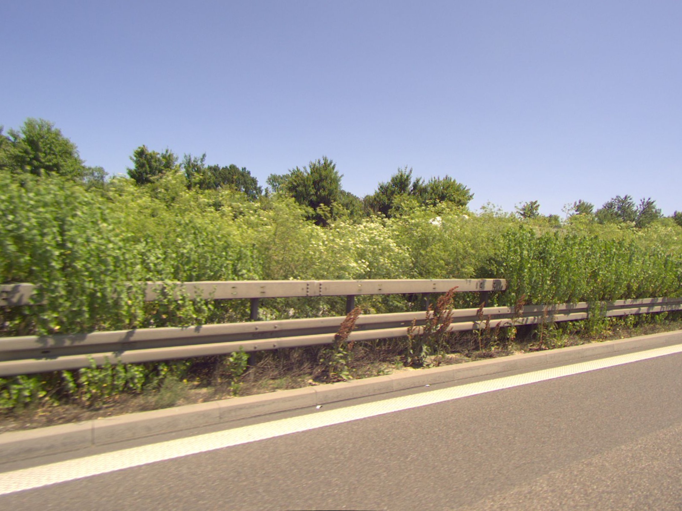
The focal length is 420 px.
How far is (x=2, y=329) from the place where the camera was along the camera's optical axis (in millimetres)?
3530

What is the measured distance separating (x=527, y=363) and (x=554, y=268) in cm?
184

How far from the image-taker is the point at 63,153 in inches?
1021

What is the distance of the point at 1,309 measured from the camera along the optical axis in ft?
11.9

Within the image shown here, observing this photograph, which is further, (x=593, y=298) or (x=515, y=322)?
(x=593, y=298)

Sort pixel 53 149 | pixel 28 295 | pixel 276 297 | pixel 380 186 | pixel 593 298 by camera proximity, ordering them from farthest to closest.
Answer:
1. pixel 380 186
2. pixel 53 149
3. pixel 593 298
4. pixel 276 297
5. pixel 28 295

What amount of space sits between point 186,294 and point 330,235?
2930 mm

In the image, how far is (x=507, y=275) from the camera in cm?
689

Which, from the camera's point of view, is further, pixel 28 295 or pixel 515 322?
pixel 515 322

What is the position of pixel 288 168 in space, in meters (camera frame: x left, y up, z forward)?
(4.79, 7.62, 38.40)

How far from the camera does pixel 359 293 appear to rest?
5.49m

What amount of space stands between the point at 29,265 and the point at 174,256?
168 cm

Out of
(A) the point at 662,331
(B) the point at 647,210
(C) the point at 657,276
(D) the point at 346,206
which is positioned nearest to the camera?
(A) the point at 662,331

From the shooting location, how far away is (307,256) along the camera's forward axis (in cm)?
578

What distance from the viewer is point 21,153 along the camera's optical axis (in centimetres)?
2366

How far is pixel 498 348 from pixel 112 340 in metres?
5.27

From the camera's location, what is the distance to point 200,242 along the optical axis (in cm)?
441

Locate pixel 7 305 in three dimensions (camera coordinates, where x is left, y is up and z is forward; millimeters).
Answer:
(2893, -422, 3583)

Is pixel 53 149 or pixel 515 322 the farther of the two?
pixel 53 149

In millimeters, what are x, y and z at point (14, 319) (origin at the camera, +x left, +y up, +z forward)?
(3125, -592, 3963)

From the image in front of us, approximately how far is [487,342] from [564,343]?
193 cm

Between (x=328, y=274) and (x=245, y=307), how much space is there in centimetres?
121

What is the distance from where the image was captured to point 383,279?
20.8 ft
